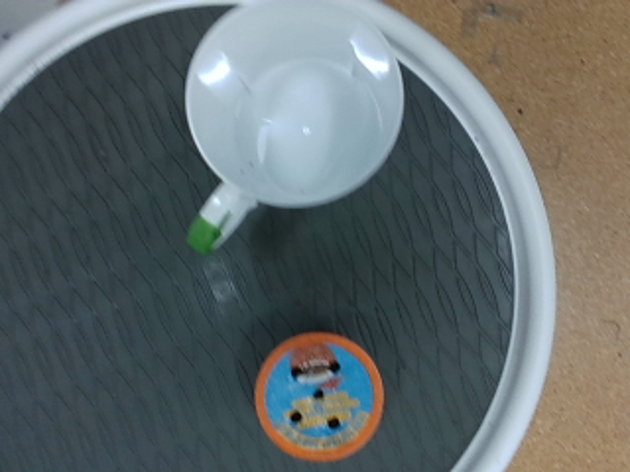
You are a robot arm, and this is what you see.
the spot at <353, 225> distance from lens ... 28 centimeters
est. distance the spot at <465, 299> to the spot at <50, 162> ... 20 centimeters
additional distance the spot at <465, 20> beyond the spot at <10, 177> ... 17 centimeters
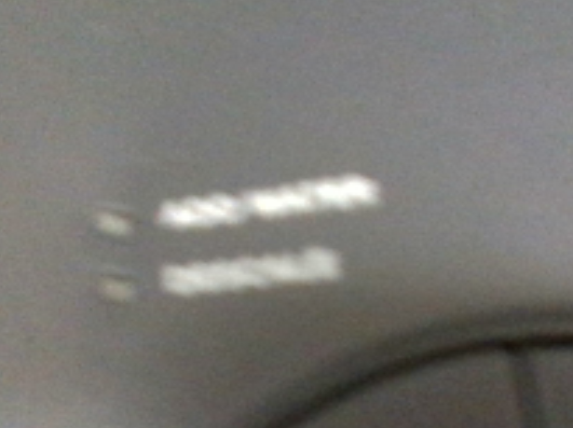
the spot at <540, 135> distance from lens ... 6 centimeters
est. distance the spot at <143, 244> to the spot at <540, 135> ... 3 centimeters
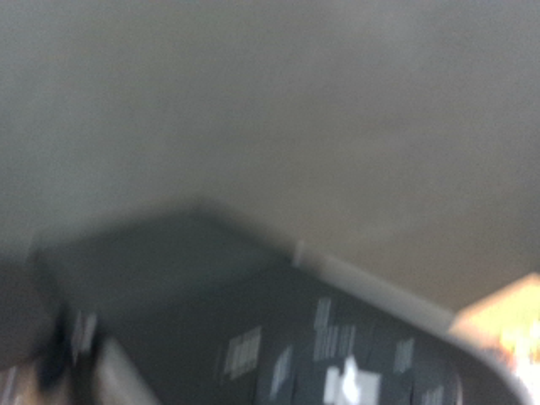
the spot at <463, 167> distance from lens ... 67 centimeters
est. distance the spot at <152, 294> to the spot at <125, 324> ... 3 centimeters
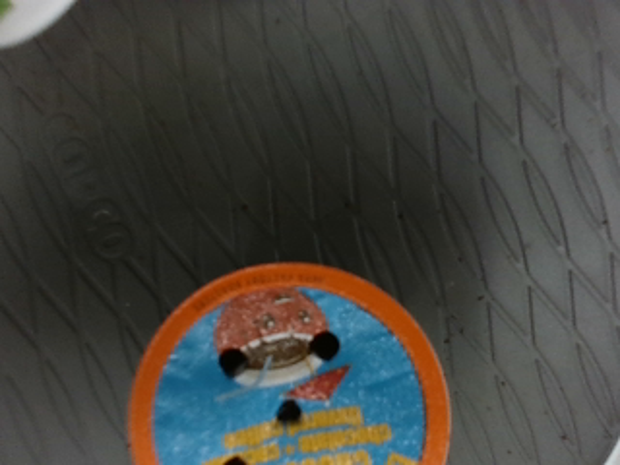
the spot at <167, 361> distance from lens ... 9 centimeters
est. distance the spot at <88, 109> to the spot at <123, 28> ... 2 centimeters
